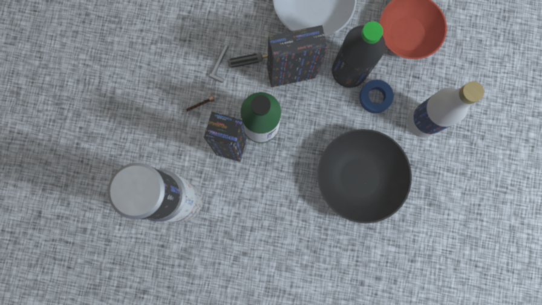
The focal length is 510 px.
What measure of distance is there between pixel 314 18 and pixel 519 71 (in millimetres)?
405

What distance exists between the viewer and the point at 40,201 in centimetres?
92.4

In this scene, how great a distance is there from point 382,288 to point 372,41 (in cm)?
44.0

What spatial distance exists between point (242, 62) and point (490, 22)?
1.599ft

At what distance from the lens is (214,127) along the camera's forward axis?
0.739 meters

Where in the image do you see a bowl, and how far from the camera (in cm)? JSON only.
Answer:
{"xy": [364, 176], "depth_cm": 93.8}

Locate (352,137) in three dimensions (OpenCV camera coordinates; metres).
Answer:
(0.148, -0.028, 0.918)

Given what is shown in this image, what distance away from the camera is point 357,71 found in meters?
0.858

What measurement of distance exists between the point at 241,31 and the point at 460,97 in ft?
1.414

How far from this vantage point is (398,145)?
903mm

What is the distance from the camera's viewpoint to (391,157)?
0.925 meters

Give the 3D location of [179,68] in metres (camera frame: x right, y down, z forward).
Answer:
(-0.172, -0.158, 0.962)

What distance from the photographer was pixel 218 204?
930 mm

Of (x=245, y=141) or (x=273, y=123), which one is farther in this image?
(x=245, y=141)

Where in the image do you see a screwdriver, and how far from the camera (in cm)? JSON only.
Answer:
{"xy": [246, 60], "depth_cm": 94.8}

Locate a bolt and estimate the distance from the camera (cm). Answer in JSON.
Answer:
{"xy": [195, 106], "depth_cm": 94.4}

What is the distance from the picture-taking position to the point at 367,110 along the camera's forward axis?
952 mm

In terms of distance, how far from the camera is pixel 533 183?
0.946 meters

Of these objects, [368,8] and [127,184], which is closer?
[127,184]

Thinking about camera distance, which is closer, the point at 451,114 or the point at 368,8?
the point at 451,114
